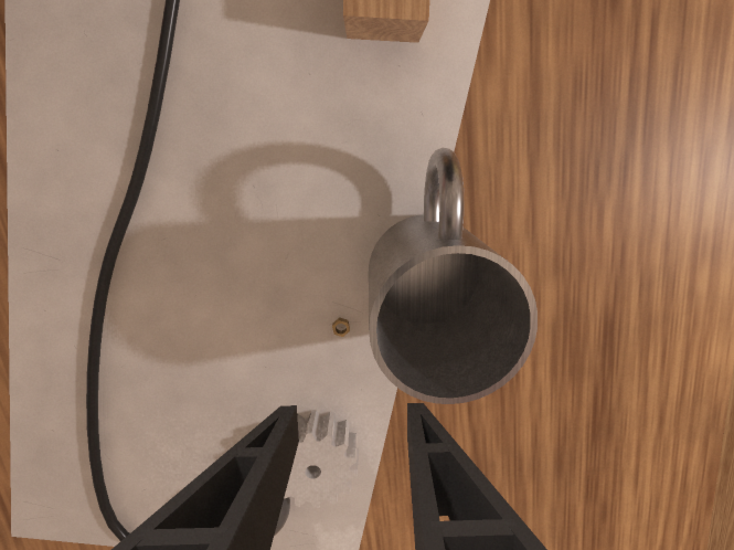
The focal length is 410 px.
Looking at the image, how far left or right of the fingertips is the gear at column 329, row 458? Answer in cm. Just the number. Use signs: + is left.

+2.5

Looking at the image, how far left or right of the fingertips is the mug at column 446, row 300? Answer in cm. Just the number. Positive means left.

-4.6

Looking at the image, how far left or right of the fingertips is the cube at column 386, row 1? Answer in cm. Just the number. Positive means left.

-1.1

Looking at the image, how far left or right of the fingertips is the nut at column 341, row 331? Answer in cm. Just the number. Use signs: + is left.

+1.7

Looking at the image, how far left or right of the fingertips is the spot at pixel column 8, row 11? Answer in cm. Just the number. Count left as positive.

+17.2

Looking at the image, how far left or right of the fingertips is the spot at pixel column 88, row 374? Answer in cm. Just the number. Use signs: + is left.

+16.6

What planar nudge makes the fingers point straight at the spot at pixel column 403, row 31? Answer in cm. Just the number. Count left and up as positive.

-1.9, +13.6

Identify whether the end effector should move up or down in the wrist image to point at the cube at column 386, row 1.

up

